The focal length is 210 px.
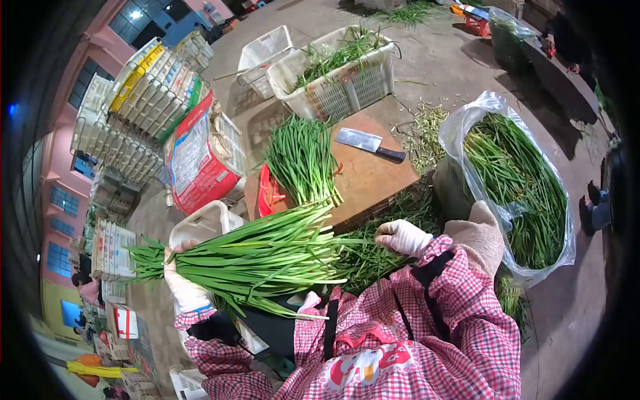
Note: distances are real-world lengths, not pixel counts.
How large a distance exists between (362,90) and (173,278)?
114.0cm

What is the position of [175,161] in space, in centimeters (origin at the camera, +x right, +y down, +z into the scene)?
(-83.1, -20.2, 102.0)

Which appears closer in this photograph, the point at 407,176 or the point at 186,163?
the point at 407,176

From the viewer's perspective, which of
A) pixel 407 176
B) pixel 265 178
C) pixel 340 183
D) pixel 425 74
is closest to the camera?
pixel 407 176

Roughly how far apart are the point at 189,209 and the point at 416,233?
113.9 centimetres

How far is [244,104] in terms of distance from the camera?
1.685m

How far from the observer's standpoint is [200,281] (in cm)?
31.9

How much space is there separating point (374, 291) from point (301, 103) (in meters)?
0.872

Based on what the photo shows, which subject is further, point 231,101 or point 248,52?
point 231,101

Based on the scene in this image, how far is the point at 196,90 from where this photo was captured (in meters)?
1.435

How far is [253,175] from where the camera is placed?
897mm

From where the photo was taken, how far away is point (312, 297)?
1.917ft

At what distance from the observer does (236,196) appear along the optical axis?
1191mm

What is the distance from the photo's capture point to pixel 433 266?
338mm

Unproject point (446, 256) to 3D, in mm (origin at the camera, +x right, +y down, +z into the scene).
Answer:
(255, 117, 322)

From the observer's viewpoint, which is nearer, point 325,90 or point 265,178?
point 265,178

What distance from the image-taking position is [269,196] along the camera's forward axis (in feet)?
2.555

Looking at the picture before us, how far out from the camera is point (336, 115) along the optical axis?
43.12 inches

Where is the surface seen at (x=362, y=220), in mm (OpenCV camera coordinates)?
(200, 102, 825)

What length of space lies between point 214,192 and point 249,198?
0.256m

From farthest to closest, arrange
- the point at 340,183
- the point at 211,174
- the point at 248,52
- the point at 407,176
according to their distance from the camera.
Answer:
the point at 248,52
the point at 211,174
the point at 340,183
the point at 407,176

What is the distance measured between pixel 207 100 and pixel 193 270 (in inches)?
52.08

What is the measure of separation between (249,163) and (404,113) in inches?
40.44
